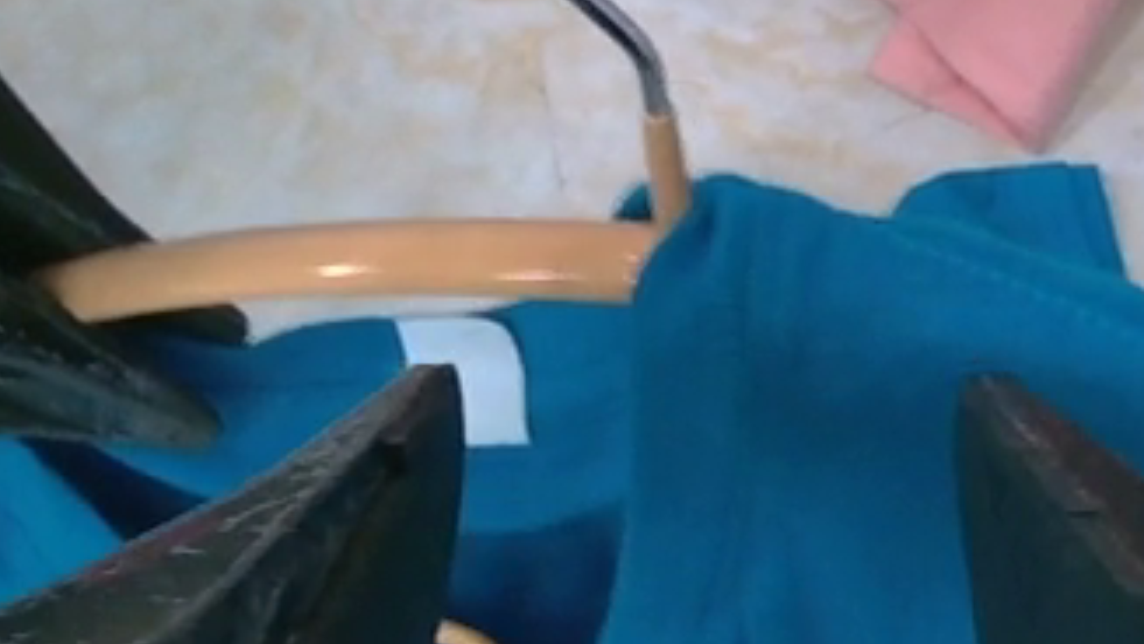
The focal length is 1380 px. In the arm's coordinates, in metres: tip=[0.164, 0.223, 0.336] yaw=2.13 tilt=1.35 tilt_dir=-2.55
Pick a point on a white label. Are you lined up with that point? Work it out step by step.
White label: pixel (481, 351)
Going straight down, the gripper lands at: (769, 497)
Offset right in the picture ≈ -0.056 m
Offset up in the picture ≈ 0.037 m
Picture right, in the arm's axes = (cos(yaw), sin(yaw)) = (cos(2.13), sin(2.13)) = (-0.531, 0.848)
Picture up, in the arm's axes = (-sin(yaw), cos(yaw)) = (-0.848, -0.531)
Move = offset right × picture right + offset up × picture up = -0.056 × (-0.531, 0.848) + 0.037 × (-0.848, -0.531) = (-0.002, -0.067) m
Target = tip + move = (0.164, 0.223) + (-0.002, -0.067) = (0.162, 0.156) m
Distance to move = √((-0.002)² + (-0.067)²) = 0.067 m
Lined up (within 0.02 m)? 0.067 ≥ 0.02, so no
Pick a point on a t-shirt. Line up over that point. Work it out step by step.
T-shirt: pixel (715, 561)
Going straight down, the gripper lands at: (769, 497)
Offset right in the picture ≈ -0.010 m
Offset up in the picture ≈ -0.005 m
Picture right, in the arm's axes = (cos(yaw), sin(yaw)) = (cos(2.13), sin(2.13)) = (-0.531, 0.848)
Picture up, in the arm's axes = (-sin(yaw), cos(yaw)) = (-0.848, -0.531)
Move = offset right × picture right + offset up × picture up = -0.010 × (-0.531, 0.848) + (-0.005) × (-0.848, -0.531) = (0.010, -0.006) m
Target = tip + move = (0.164, 0.223) + (0.010, -0.006) = (0.174, 0.217) m
Distance to move = √(0.010² + (-0.006)²) = 0.012 m
Lined up to begin with (within 0.02 m)? 0.012 < 0.02, so yes
